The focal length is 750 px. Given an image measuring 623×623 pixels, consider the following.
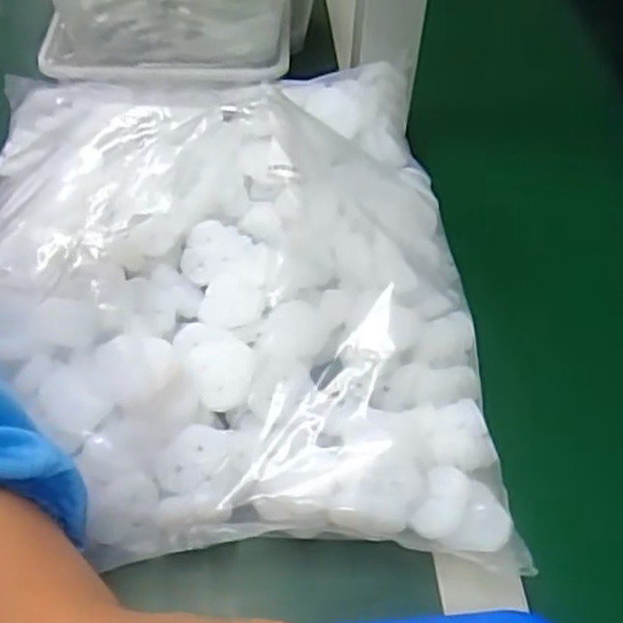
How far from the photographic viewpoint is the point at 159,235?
42.3 cm

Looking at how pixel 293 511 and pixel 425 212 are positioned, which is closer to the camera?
pixel 293 511

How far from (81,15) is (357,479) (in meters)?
0.337

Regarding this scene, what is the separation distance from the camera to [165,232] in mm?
423

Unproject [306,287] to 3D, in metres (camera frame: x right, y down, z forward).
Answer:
(-0.003, -0.012, 0.423)

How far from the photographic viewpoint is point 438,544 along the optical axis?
34.0 cm

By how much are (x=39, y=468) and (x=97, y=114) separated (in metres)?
0.246

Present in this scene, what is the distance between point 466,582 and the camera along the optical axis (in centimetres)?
34.1

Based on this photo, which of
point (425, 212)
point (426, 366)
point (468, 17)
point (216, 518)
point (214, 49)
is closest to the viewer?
point (216, 518)

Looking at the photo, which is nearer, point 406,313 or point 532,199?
point 406,313

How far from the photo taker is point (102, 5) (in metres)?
0.471

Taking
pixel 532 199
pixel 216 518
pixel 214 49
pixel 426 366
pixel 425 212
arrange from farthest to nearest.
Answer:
pixel 532 199 → pixel 214 49 → pixel 425 212 → pixel 426 366 → pixel 216 518

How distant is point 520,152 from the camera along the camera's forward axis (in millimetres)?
647

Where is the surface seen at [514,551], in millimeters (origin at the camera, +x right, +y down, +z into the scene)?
(94, 112, 342)

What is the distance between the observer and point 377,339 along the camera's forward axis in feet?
1.178

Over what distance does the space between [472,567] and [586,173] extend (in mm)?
439

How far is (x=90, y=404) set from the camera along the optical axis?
1.143 ft

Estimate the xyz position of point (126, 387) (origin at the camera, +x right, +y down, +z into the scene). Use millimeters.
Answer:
(-87, 36, 343)

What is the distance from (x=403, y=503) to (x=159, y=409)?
0.403ft

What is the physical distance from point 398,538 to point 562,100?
44.9cm

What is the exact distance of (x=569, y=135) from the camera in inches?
26.29

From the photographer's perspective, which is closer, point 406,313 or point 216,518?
point 216,518

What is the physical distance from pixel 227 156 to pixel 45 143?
0.357ft
